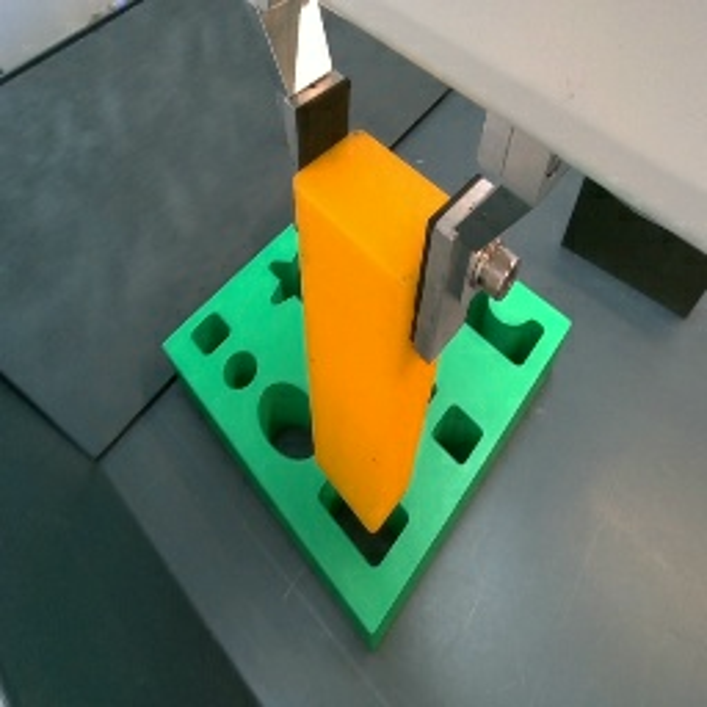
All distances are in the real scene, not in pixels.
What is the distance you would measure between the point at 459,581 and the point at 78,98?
40.6 centimetres

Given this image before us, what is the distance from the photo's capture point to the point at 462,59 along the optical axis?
75 mm

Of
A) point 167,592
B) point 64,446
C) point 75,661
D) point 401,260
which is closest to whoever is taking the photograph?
point 401,260

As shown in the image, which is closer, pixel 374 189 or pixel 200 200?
pixel 374 189

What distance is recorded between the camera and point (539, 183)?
90mm

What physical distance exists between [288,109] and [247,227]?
11.96 inches

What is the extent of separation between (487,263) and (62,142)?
36.7cm

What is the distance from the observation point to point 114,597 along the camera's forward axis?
0.244 metres

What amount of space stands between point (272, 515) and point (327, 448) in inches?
5.08

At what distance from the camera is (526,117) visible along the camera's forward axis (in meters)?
0.070

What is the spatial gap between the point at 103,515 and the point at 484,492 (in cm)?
27.8

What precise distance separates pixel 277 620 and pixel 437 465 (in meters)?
0.136

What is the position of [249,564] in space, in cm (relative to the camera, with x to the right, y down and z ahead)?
(-7.0, 11.4, 31.5)

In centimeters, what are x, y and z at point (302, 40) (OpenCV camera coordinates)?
(-1.2, -6.8, 12.3)

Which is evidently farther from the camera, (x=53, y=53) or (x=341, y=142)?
(x=53, y=53)

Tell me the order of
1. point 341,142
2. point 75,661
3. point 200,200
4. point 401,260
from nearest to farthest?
point 401,260 → point 341,142 → point 75,661 → point 200,200

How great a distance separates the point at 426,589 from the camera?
30.0cm

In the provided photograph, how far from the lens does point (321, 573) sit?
279mm

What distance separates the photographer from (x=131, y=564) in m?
0.284

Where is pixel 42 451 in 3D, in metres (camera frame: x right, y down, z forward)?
(-0.212, 0.050, 0.300)

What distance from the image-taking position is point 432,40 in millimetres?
77

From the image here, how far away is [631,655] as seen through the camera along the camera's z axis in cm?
27.6
